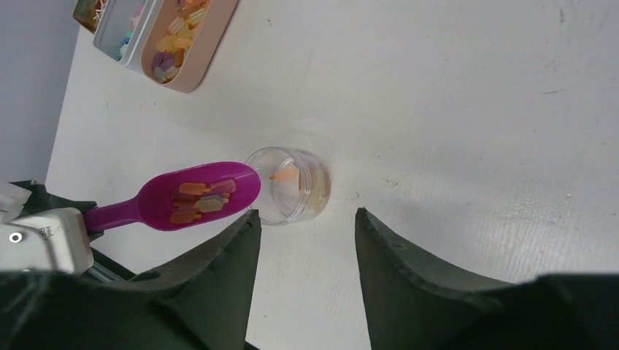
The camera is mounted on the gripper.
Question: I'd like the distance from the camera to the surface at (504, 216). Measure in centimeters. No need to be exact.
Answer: 28 centimeters.

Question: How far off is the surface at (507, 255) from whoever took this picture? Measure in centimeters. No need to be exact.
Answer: 28 centimeters.

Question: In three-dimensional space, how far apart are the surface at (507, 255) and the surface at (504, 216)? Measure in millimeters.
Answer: 34 millimeters.

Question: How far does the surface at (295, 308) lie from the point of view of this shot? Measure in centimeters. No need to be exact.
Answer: 36 centimeters.

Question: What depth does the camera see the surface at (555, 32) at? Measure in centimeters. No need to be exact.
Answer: 28 centimeters.

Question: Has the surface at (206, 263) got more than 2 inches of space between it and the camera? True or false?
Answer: True.

